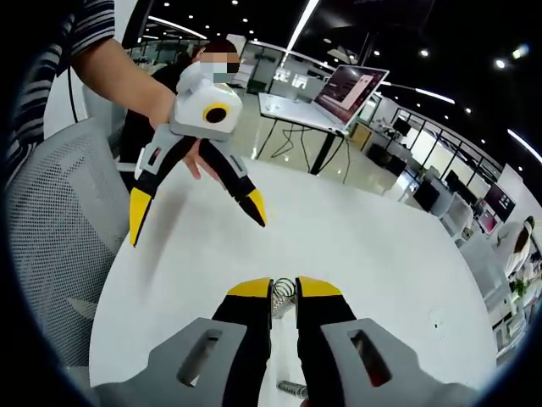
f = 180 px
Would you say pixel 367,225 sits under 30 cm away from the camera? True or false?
False.

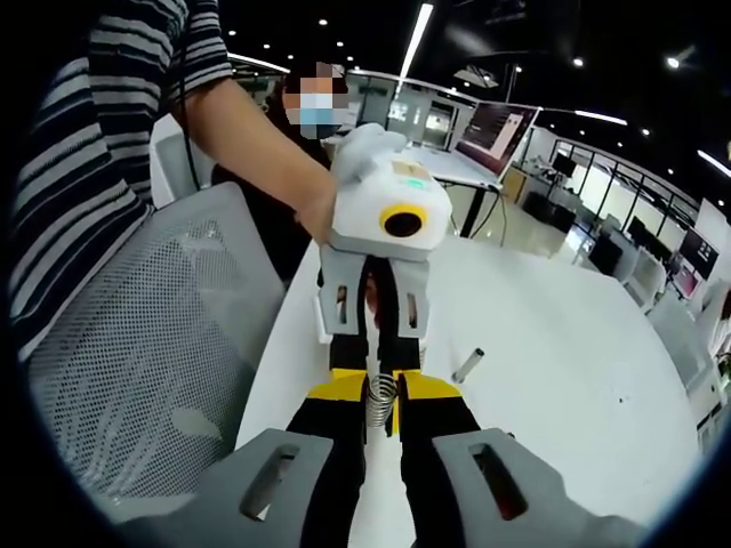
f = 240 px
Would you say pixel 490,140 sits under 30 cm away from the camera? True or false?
False.

